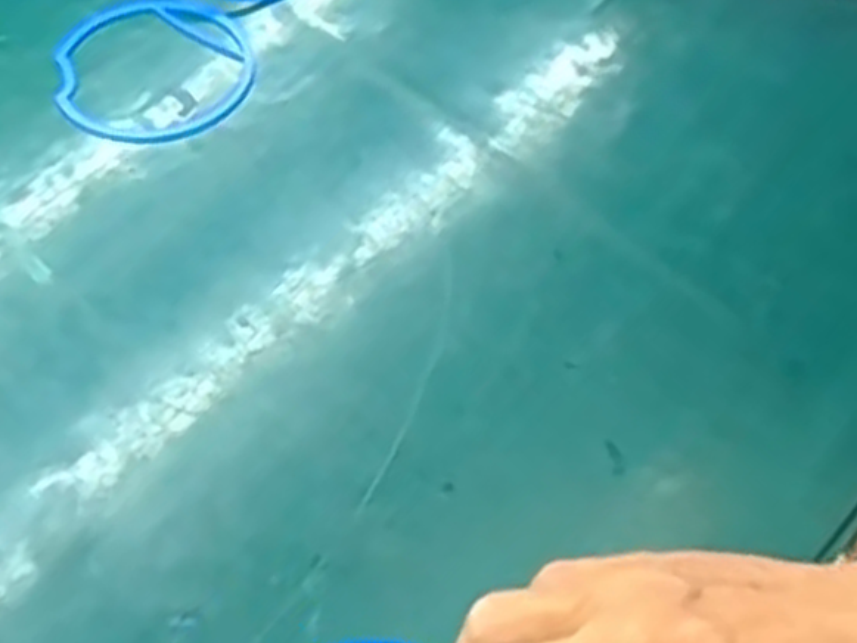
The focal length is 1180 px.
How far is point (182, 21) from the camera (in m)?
0.545
